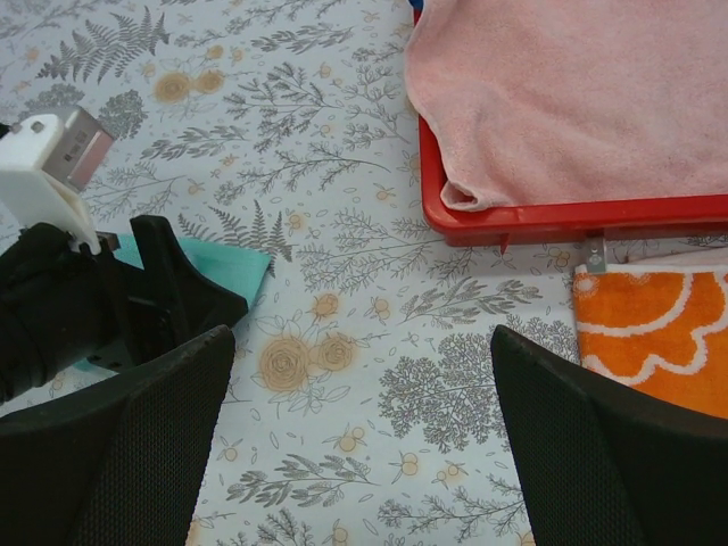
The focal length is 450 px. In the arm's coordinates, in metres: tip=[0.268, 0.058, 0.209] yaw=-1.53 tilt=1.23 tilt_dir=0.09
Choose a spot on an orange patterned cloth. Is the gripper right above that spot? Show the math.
Orange patterned cloth: pixel (654, 330)
Going straight down, the gripper lands at: (402, 393)
Offset right in the picture ~ 0.175 m
Offset up in the picture ~ 0.038 m
Picture right, in the arm's axes = (cos(yaw), sin(yaw)) = (cos(-1.53), sin(-1.53)) = (0.041, -0.999)
Picture up, in the arm's axes = (-sin(yaw), cos(yaw)) = (0.999, 0.041)
Move = offset right * picture right + offset up * picture up = 0.175 * (0.041, -0.999) + 0.038 * (0.999, 0.041) = (0.045, -0.173) m
New position = tip + move = (0.268, 0.058) + (0.045, -0.173) = (0.313, -0.115) m
Length of the move = sqrt(0.045**2 + (-0.173)**2) = 0.179 m
Lined up (within 0.02 m)? 0.179 >= 0.02, so no
